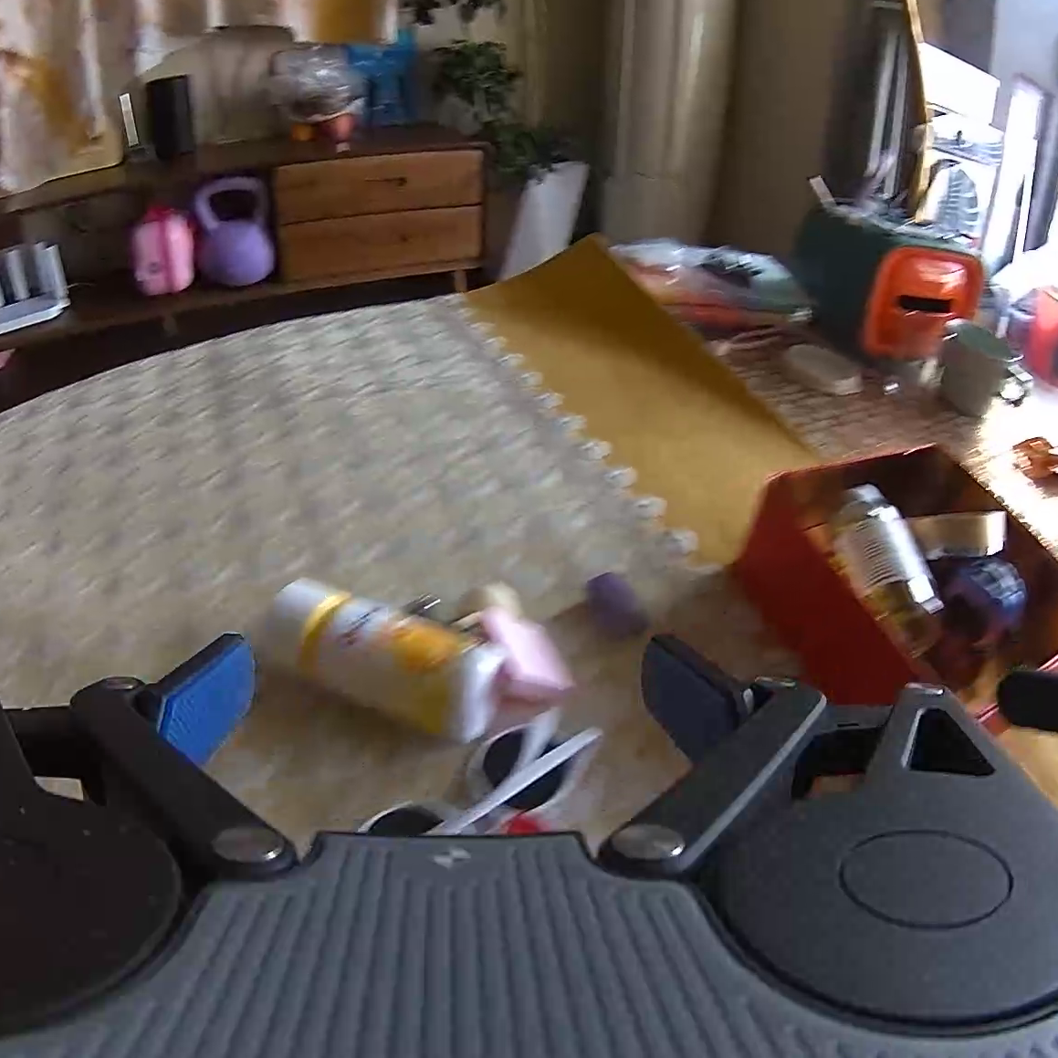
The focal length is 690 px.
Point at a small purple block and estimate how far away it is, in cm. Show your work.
Pixel: (615, 606)
Edges: (596, 576), (632, 635)
Apparent span = sqrt((632 - 596)^2 + (635 - 576)^2) = 69 px
Real span ≈ 3.7 cm
Depth = focal length * real span / apparent span = 690 * 3.7 / 69 = 37.0 cm
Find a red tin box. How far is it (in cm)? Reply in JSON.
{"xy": [787, 578], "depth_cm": 33.3}
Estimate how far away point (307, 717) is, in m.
0.307
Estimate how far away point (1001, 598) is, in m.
0.287
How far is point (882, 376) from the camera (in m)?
0.592
